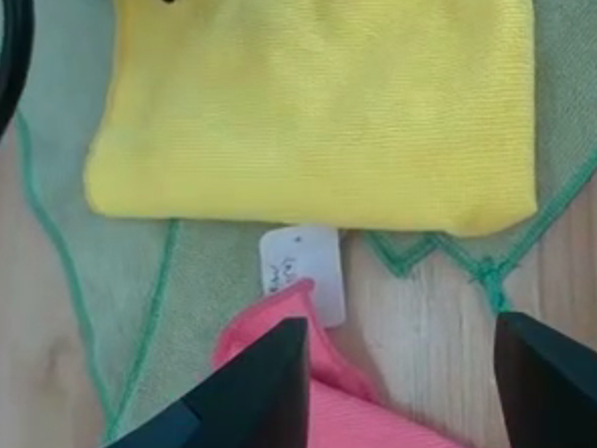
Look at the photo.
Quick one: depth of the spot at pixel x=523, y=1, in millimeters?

The spot at pixel x=523, y=1 sits about 257 millimeters away.

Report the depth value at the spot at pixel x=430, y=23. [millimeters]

About 268 millimeters.

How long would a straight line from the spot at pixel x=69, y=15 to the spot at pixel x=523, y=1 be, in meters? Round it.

My estimate is 0.25 meters.

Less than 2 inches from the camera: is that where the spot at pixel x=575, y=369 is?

No

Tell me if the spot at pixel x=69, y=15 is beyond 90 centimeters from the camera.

No

